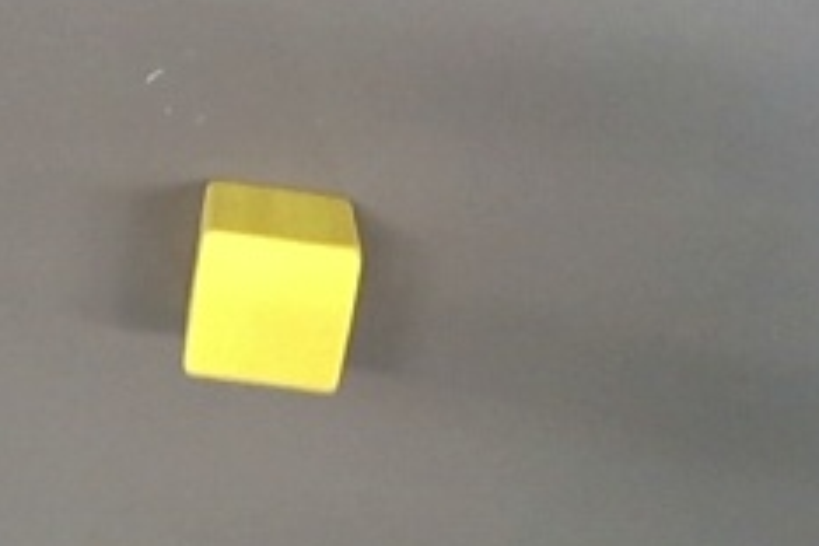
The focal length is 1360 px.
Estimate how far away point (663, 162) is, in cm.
45.3
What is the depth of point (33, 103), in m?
0.452
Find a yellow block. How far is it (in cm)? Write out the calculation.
Position in the image: (278, 250)
Edges: (263, 381), (287, 190)
Span in pixels = √((287 - 263)² + (381 - 190)²) = 193 px
Real span ≈ 6.4 cm
Depth = focal length · real span / span in pixels = 1360 · 6.4 / 193 = 45.1 cm
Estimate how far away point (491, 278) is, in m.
0.467
